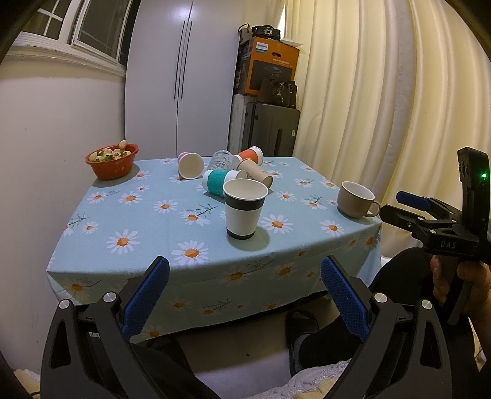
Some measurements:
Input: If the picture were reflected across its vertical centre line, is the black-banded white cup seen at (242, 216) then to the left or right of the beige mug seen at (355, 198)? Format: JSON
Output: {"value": "right"}
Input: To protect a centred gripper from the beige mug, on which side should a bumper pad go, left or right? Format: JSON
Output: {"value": "right"}
